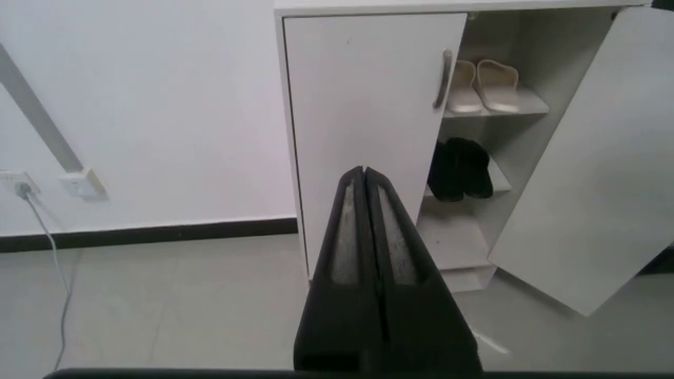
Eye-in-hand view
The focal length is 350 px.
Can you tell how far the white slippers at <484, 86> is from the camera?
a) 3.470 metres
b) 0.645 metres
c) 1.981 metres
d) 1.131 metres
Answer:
b
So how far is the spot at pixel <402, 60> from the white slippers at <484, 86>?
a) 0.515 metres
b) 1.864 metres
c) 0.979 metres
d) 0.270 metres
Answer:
d
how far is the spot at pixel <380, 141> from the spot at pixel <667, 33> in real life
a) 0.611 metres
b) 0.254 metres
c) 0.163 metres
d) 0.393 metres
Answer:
d
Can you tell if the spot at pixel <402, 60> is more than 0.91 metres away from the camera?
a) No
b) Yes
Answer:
a
